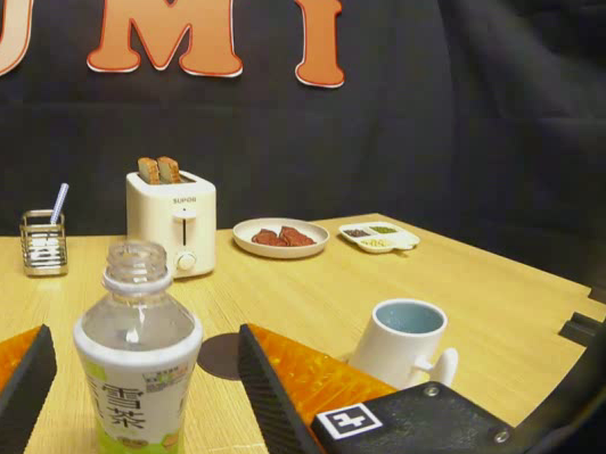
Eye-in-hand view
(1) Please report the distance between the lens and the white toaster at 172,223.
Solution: Maybe 50.6 centimeters.
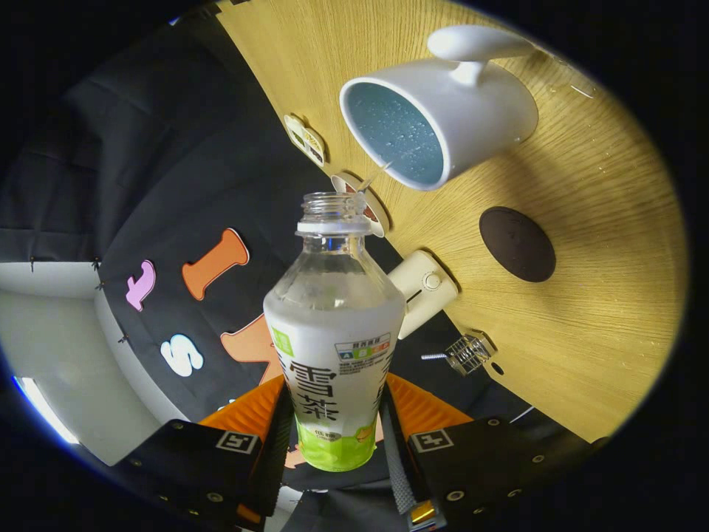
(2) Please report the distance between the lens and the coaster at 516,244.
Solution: Maybe 21.5 centimeters.
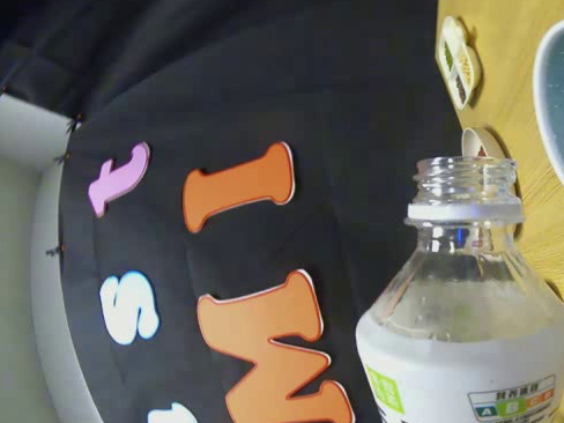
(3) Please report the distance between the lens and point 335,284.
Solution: Maybe 71.3 centimeters.
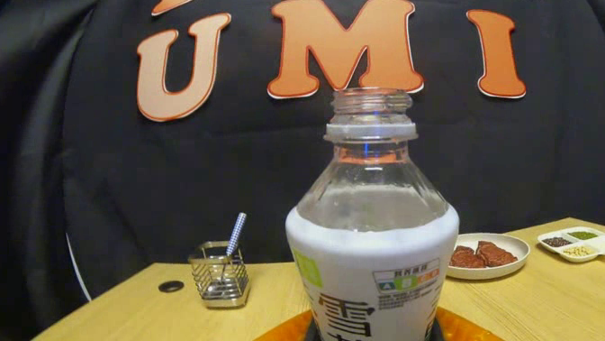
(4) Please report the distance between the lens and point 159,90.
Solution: Maybe 67.3 centimeters.
